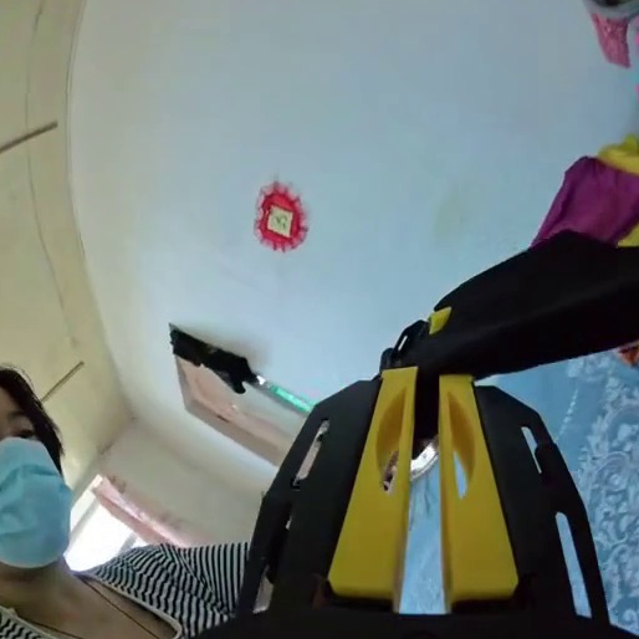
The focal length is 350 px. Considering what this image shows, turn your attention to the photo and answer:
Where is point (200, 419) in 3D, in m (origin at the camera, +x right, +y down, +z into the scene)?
(-1.193, 0.912, 3.312)

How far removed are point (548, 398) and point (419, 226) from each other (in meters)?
0.75

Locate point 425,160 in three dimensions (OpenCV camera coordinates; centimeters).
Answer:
(32.2, -54.2, 109.1)

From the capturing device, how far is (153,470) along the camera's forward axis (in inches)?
151.50

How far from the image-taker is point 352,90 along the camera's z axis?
106.9 cm

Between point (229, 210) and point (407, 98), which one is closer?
point (407, 98)

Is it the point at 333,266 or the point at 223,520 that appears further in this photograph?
the point at 223,520

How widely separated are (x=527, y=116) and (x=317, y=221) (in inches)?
33.87

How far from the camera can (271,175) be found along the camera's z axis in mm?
1399

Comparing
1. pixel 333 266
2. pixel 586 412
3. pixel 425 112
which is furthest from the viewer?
pixel 333 266

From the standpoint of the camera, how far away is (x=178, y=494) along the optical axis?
144.82 inches

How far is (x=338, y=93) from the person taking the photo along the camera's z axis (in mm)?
1097

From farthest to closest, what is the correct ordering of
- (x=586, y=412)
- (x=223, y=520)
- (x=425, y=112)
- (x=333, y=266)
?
1. (x=223, y=520)
2. (x=333, y=266)
3. (x=425, y=112)
4. (x=586, y=412)

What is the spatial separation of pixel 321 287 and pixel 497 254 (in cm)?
77.7

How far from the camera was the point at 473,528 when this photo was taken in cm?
5.7

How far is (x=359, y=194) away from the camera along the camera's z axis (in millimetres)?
1275

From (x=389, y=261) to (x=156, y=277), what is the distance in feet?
4.90

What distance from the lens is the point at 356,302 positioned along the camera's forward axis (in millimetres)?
1560

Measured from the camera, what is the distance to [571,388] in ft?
2.57

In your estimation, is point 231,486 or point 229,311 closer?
point 229,311

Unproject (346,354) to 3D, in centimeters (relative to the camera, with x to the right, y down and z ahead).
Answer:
(13.1, 17.5, 176.8)

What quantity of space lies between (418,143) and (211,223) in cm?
102.9

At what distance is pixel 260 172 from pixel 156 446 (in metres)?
3.84
